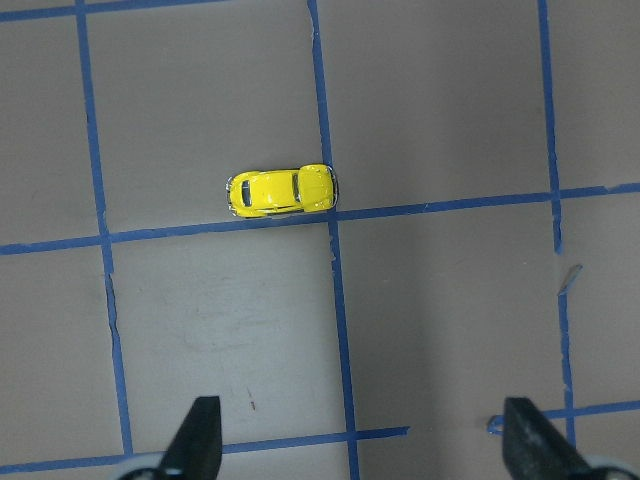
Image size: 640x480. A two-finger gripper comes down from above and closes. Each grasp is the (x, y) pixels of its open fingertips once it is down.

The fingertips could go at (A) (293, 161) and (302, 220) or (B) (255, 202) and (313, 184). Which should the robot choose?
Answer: A

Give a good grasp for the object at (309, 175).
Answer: [[280, 163], [287, 224]]

